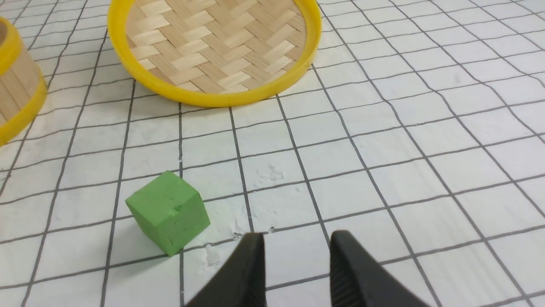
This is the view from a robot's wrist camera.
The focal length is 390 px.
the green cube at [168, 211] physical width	4.5 centimeters
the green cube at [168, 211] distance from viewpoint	22.6 centimeters
